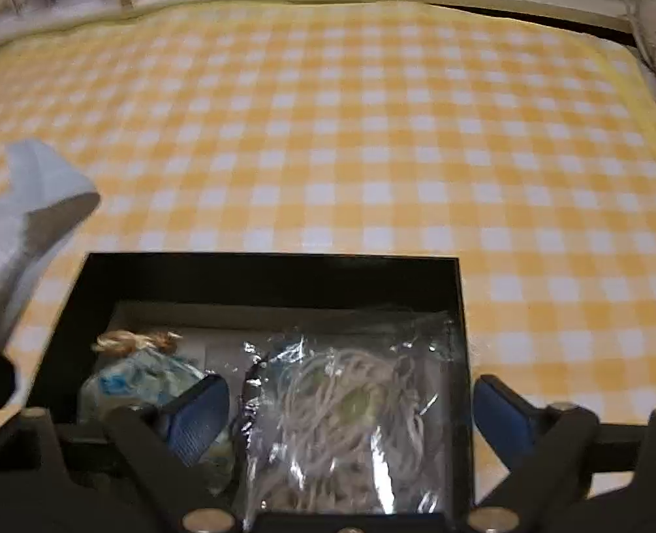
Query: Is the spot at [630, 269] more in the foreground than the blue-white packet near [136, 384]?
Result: Nope.
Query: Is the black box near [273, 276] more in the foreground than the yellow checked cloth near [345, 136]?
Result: Yep.
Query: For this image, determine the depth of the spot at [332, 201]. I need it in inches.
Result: 13.2
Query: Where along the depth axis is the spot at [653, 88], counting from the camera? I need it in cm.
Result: 40.8
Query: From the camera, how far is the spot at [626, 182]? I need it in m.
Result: 0.331
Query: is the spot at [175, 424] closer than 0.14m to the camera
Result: Yep.
